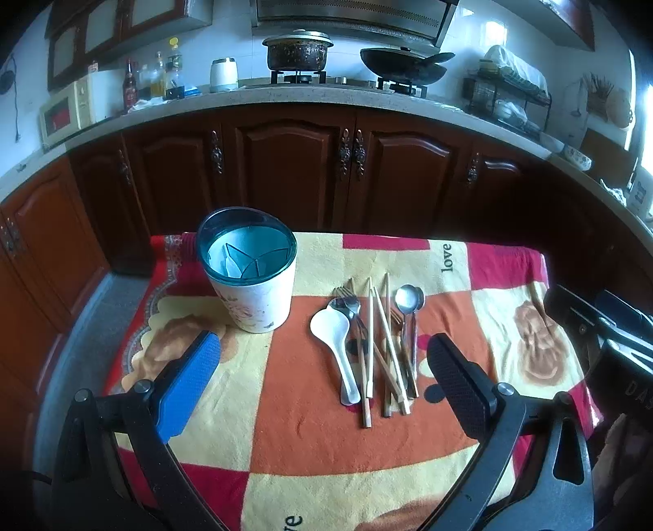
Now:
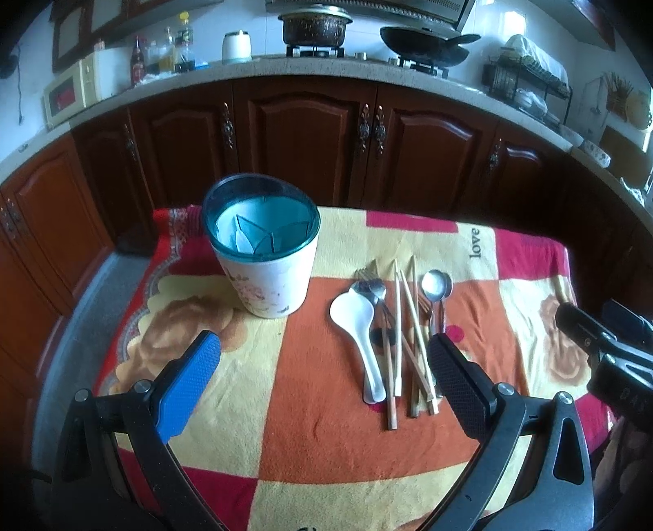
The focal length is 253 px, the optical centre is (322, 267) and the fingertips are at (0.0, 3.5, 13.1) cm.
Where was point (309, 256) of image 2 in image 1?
[289, 278]
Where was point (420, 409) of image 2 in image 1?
[392, 410]
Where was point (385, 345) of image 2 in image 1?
[360, 354]
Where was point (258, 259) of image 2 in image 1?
[244, 283]
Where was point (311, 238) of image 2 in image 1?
[289, 263]
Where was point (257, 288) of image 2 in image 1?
[245, 307]
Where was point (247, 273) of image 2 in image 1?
[236, 294]
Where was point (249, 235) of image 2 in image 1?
[237, 261]
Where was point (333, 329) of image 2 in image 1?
[313, 341]
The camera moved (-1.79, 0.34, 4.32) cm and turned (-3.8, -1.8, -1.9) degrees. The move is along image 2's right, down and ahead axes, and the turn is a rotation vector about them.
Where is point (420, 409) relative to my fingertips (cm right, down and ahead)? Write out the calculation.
Same point in image 1: (392, 410)
Lens distortion: too large to triangulate
Estimated depth: about 22.9 cm
Right of the camera: about 10.7 cm
Down from the camera: about 15.5 cm
Offset = (right, down, depth) - fingertips = (10.7, 15.5, 22.9) - (0.0, 3.5, 13.1) = (10.7, 12.0, 9.8) cm
Would closing now pinch that exact spot? no
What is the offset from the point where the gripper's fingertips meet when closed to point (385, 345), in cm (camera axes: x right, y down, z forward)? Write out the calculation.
Same point in image 1: (360, 354)
Lens distortion: too large to triangulate
Estimated depth: about 27.8 cm
Right of the camera: about 7.4 cm
Down from the camera: about 9.1 cm
Offset = (right, down, depth) - fingertips = (7.4, 9.1, 27.8) - (0.0, 3.5, 13.1) = (7.4, 5.6, 14.7) cm
Would closing now pinch that exact spot? no
